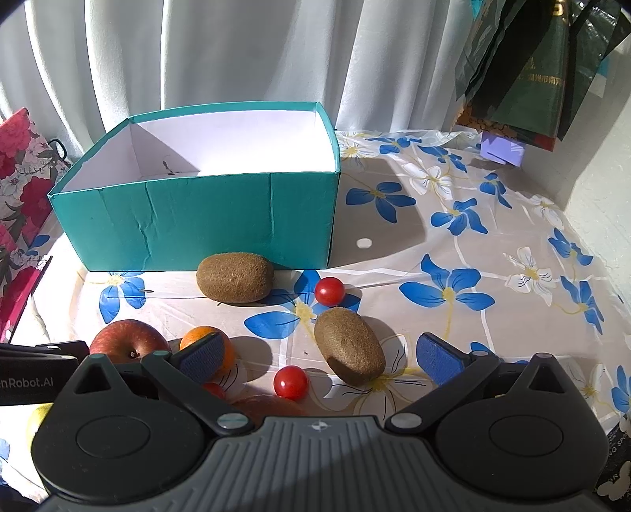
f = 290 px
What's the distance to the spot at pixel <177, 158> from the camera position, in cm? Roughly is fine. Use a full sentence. From where the picture was taken, the spot at pixel <177, 158> is about 39 cm away.
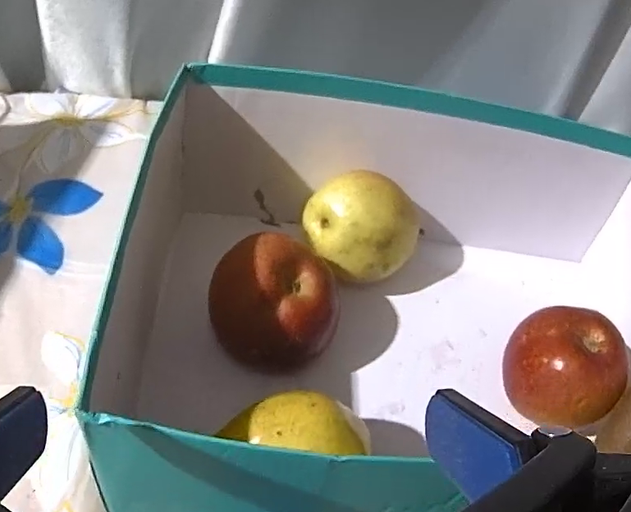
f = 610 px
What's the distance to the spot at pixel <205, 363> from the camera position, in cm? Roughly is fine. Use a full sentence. From where the picture was taken, the spot at pixel <205, 363> is about 31 cm away.
